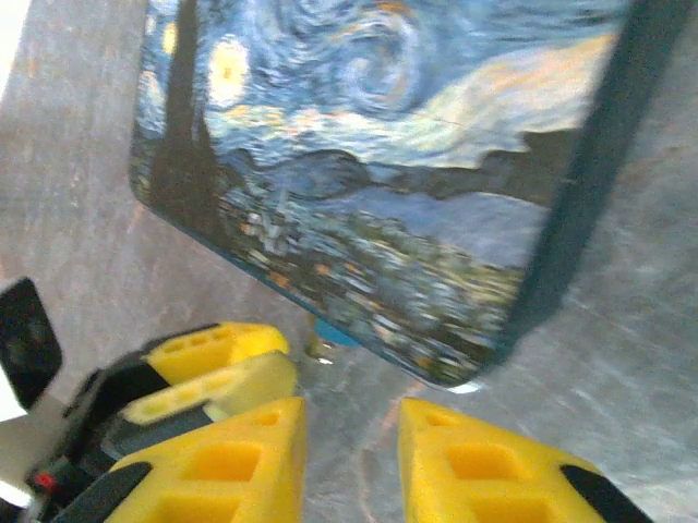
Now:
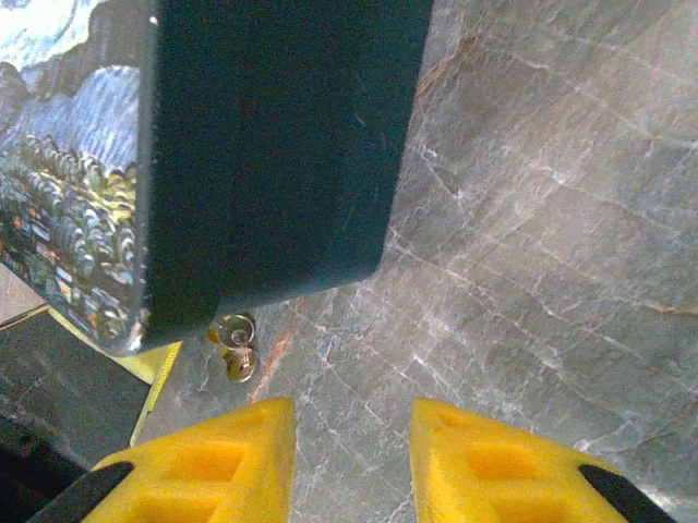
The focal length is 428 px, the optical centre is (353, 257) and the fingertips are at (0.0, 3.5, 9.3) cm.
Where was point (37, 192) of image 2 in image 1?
[362, 254]
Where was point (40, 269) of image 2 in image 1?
[348, 311]
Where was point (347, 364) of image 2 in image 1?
[506, 388]
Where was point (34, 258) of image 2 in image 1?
[340, 301]
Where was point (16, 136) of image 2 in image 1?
[342, 207]
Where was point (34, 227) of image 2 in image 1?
[348, 278]
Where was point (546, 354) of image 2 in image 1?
out of view
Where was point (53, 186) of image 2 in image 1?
[390, 256]
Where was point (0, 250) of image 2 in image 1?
[286, 284]
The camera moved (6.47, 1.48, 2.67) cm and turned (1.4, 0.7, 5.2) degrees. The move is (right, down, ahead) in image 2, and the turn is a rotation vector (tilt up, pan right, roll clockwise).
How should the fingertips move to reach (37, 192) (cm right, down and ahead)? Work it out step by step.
Same point in image 1: (362, 254)
Lens distortion: small
Without the rotation = (362, 254) rotated by (-1.4, -0.7, -5.2) degrees = (357, 264)
Parallax in x = 357 − 37 = 320 px
Pixels from centre = 357 − 353 = 4 px
Depth = (focal length × move right − pixels from centre × move ahead) / parallax = (428 × 6.47 − 4 × 2.67) / 320 = (2769.16 − 10.68) / 320 = 2758.48 / 320 = 8.6 cm
Right of the camera = (x − centre x) × depth / focal length = (37 − 353) × 8.6 / 428 = -6.3 cm
Down from the camera = (y − centre y) × depth / focal length = (192 − 257) × 8.6 / 428 = -1.3 cm
From the fingertips = (right, down, depth) − fingertips = (-6.3, -1.3, 8.6) − (0.0, 3.5, 9.3) = (-6.3, -4.8, -0.7) cm
Between the fingers? no
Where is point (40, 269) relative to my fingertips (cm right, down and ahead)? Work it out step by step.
Same point in image 1: (348, 311)
Lens distortion: small
Without the rotation = (348, 311) rotated by (-1.4, -0.7, -5.2) degrees = (348, 322)
Parallax in x = 348 − 40 = 308 px
Pixels from centre = 348 − 353 = -5 px
Depth = (focal length × move right − pixels from centre × move ahead) / parallax = (428 × 6.47 − (-5) × 2.67) / 308 = (2769.16 − (-13.35)) / 308 = 2782.51 / 308 = 9.0 cm
Right of the camera = (x − centre x) × depth / focal length = (40 − 353) × 9.0 / 428 = -6.6 cm
Down from the camera = (y − centre y) × depth / focal length = (269 − 257) × 9.0 / 428 = 0.3 cm
From the fingertips = (right, down, depth) − fingertips = (-6.6, 0.3, 9.0) − (0.0, 3.5, 9.3) = (-6.6, -3.2, -0.3) cm
Between the fingers? no
